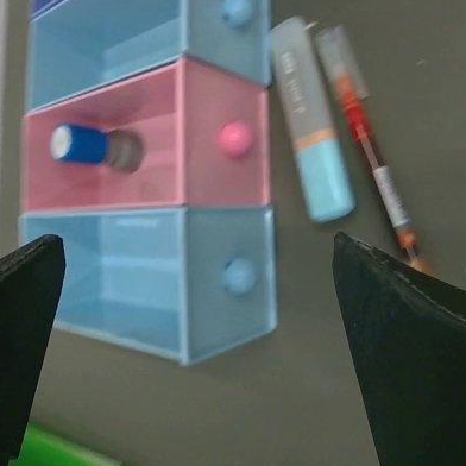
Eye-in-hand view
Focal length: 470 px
How far should the jaws open to grab the light blue marker? Answer: The light blue marker measures 0.024 meters across.
What's the depth of the red pen in this frame? Answer: In this image, the depth of the red pen is roughly 0.234 meters.
what depth is the light blue marker at Answer: The estimated depth of the light blue marker from the camera is 0.245 meters.
